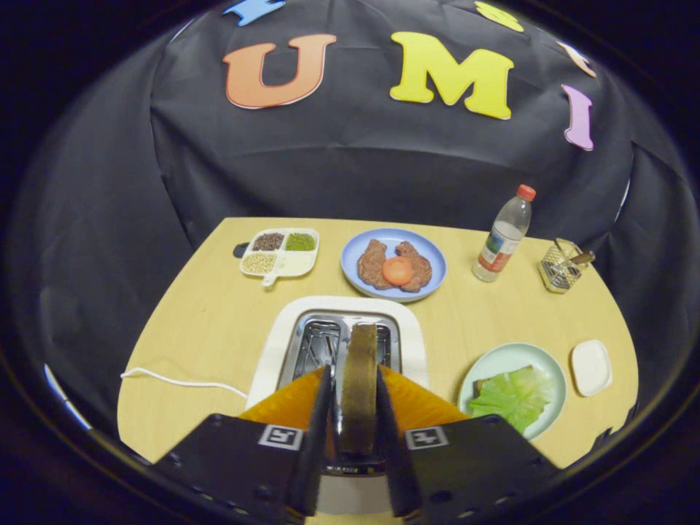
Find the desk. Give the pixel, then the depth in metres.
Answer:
(196, 329), 0.335 metres

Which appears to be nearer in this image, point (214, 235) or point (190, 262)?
point (190, 262)

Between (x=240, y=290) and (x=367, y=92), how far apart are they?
61.3 cm

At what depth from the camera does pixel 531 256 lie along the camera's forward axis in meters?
0.512

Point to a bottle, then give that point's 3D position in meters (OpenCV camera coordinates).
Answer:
(504, 236), at (0.278, -0.055, 0.356)

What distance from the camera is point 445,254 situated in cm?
50.8

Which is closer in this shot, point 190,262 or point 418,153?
point 190,262

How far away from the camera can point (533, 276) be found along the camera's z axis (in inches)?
17.64

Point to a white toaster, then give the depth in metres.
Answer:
[281,343], 0.167 metres

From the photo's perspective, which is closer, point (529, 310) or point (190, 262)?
point (529, 310)

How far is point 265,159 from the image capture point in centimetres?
55.8

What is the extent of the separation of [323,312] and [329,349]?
0.039 m

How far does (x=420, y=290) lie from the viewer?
1.330 feet

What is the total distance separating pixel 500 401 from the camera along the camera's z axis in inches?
8.30

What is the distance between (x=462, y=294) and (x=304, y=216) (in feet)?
1.651

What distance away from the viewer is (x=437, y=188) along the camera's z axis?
2.022 feet

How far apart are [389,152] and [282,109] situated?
0.320 m

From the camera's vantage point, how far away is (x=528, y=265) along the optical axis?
0.481 meters

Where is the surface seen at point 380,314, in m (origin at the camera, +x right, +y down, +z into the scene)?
(0.025, 0.049, 0.188)

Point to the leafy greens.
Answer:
(515, 394)

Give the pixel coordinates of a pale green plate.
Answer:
[504, 356]

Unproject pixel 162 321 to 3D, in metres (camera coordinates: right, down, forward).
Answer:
(-0.374, 0.132, 0.336)
